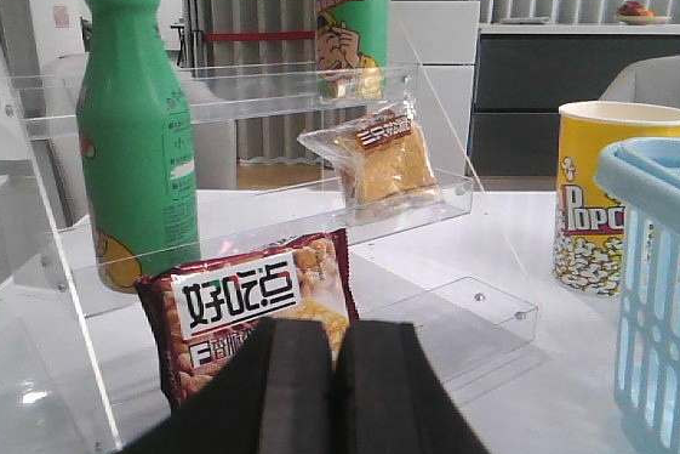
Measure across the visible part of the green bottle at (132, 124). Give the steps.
Real size ≈ 6.3 cm
Opposite edges: (79, 131), (190, 118)
Apparent size = √((190 − 79)² + (131 − 118)²) = 112 px
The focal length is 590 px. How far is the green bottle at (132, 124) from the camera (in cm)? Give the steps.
Depth = focal length × real size / apparent size = 590 × 6.3 / 112 = 33.2 cm
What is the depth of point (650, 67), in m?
1.581
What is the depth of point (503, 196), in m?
0.919
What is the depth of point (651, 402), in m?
0.368
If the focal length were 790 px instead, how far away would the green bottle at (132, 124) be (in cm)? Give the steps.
Depth = focal length × real size / apparent size = 790 × 6.3 / 112 = 44.4 cm
